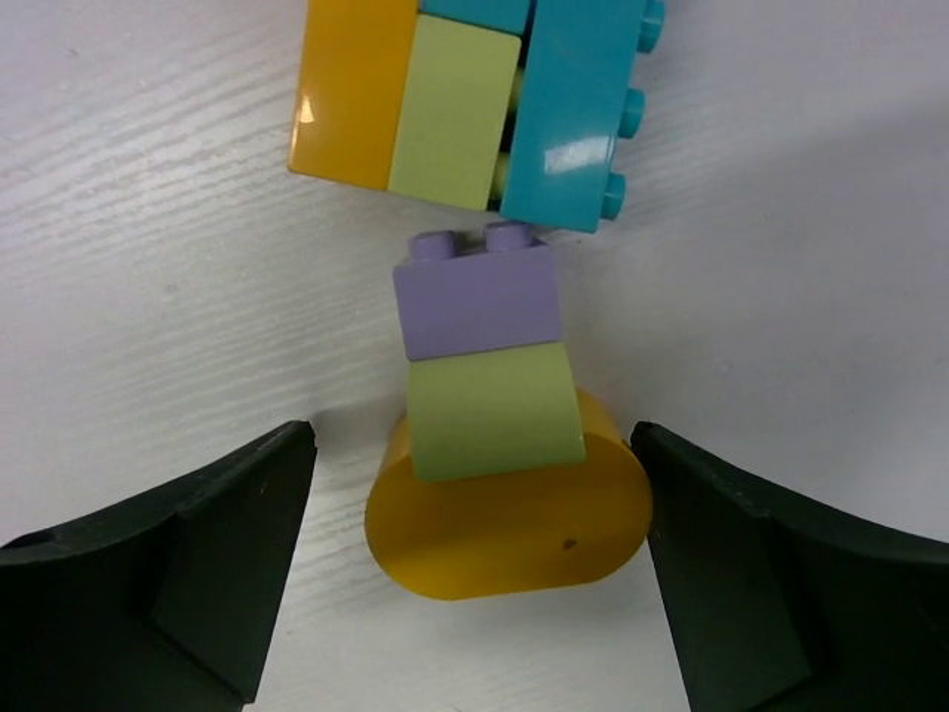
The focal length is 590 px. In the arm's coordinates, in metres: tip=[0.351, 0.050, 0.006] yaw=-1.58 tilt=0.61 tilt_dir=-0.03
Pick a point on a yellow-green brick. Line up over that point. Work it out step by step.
Yellow-green brick: pixel (463, 66)
Going straight down, the gripper lands at: (469, 435)
Offset right in the picture ≈ 0.000 m
Offset up in the picture ≈ 0.081 m
Picture right, in the arm's axes = (cos(yaw), sin(yaw)) = (cos(-1.58), sin(-1.58)) = (-0.009, -1.000)
Picture up, in the arm's axes = (-sin(yaw), cos(yaw)) = (1.000, -0.009)
Move = offset right · picture right + offset up · picture up = 0.000 · (-0.009, -1.000) + 0.081 · (1.000, -0.009) = (0.081, -0.001) m
New position = tip + move = (0.351, 0.050) + (0.081, -0.001) = (0.432, 0.049) m
Length of the move = √(0.081² + (-0.001)²) = 0.081 m
Already lined up (within 0.02 m)? 0.081 ≥ 0.02, so no
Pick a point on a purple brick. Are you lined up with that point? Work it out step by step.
Purple brick: pixel (482, 300)
Going straight down, the gripper lands at: (469, 435)
Offset right in the picture ≈ 0.004 m
Offset up in the picture ≈ 0.038 m
Picture right, in the arm's axes = (cos(yaw), sin(yaw)) = (cos(-1.58), sin(-1.58)) = (-0.009, -1.000)
Picture up, in the arm's axes = (-sin(yaw), cos(yaw)) = (1.000, -0.009)
Move = offset right · picture right + offset up · picture up = 0.004 · (-0.009, -1.000) + 0.038 · (1.000, -0.009) = (0.038, -0.004) m
New position = tip + move = (0.351, 0.050) + (0.038, -0.004) = (0.389, 0.046) m
Length of the move = √(0.038² + (-0.004)²) = 0.038 m
Lined up (within 0.02 m)? 0.038 ≥ 0.02, so no
